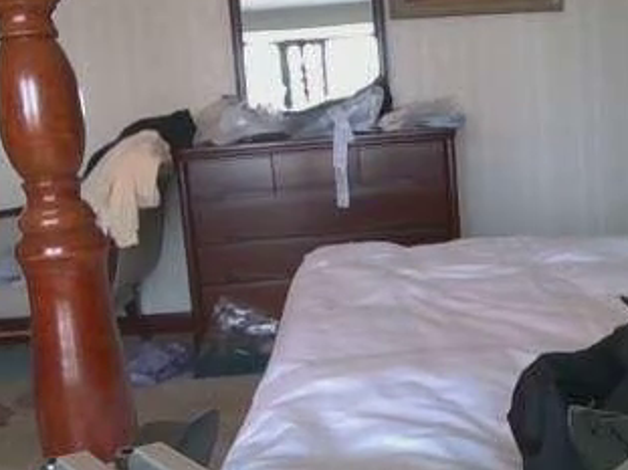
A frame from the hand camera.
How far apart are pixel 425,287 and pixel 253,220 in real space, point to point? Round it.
Around 2.0 m.
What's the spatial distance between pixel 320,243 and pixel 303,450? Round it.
Around 2.6 m.
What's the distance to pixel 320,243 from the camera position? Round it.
Around 3.4 m.
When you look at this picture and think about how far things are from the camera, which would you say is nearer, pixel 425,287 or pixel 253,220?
Pixel 425,287.
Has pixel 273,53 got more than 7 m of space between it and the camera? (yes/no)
No.
